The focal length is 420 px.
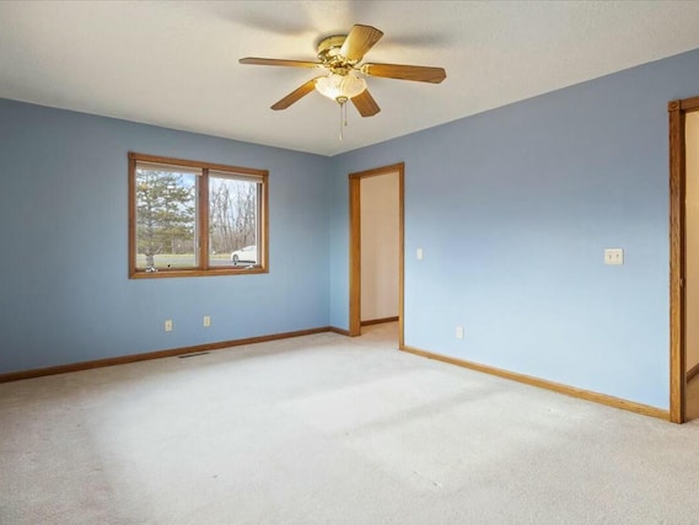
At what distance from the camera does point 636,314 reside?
3.02m

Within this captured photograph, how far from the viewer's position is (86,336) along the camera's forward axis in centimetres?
385

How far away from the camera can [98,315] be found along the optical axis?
12.9ft

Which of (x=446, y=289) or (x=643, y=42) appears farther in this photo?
(x=446, y=289)

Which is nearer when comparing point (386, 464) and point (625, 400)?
point (386, 464)

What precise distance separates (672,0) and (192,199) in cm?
417

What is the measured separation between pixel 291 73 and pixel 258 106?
78 cm

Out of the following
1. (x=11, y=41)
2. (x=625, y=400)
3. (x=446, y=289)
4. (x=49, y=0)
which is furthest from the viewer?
(x=446, y=289)

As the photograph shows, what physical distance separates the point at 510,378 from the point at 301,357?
2.01m

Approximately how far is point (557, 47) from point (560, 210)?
125 cm

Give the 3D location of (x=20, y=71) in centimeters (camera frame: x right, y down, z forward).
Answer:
(-236, -136, 290)

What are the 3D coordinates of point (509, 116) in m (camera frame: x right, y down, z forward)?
(1.39, -1.28, 3.74)

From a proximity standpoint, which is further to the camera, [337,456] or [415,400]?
[415,400]

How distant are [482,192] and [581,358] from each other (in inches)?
64.4

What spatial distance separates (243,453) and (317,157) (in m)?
4.16

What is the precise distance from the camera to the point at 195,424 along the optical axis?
2644 mm

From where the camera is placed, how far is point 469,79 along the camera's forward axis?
3.17m

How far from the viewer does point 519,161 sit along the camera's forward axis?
3.68m

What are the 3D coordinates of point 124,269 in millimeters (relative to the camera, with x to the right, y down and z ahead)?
(-2231, 73, 4069)

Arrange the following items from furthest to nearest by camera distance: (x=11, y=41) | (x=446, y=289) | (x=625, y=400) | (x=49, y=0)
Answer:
1. (x=446, y=289)
2. (x=625, y=400)
3. (x=11, y=41)
4. (x=49, y=0)

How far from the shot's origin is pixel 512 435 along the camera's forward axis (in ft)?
8.40

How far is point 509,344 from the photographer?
3.77m

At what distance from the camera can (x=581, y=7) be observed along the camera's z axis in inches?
88.4
